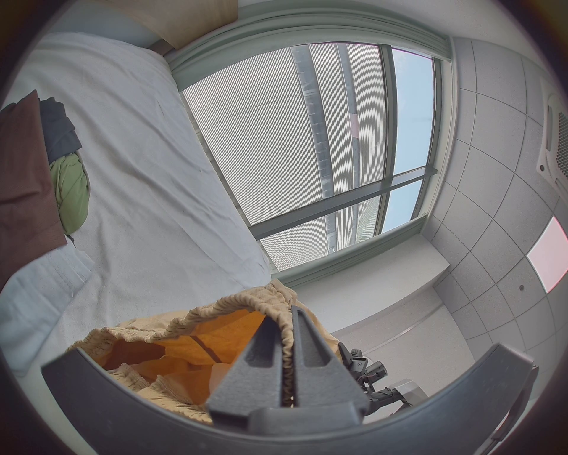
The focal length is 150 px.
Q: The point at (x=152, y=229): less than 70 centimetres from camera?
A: yes
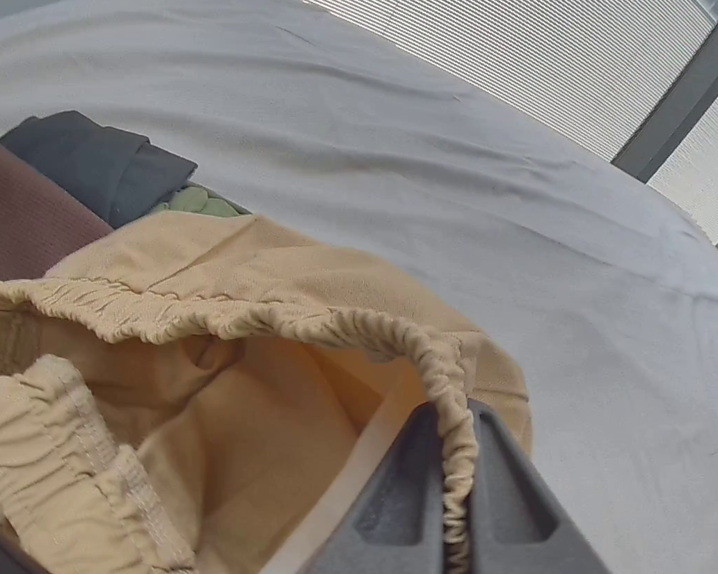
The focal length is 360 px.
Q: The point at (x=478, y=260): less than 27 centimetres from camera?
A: no
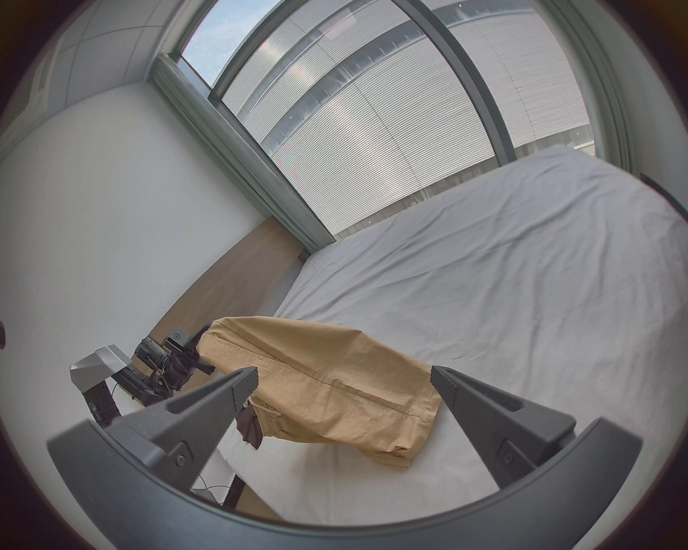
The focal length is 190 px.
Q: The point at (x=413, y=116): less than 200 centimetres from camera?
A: yes
